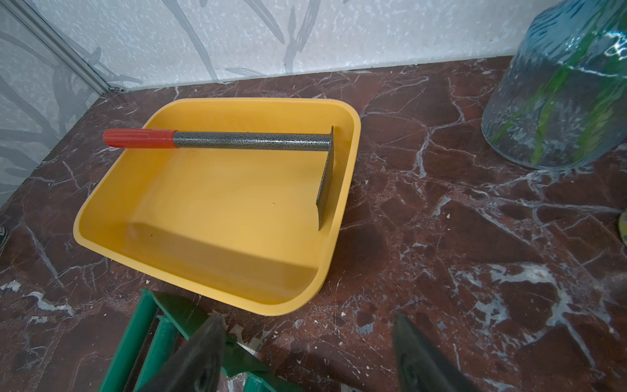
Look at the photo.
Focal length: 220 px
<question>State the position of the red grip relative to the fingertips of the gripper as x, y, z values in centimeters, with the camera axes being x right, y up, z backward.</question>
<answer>(-27.4, 13.2, -22.5)</answer>
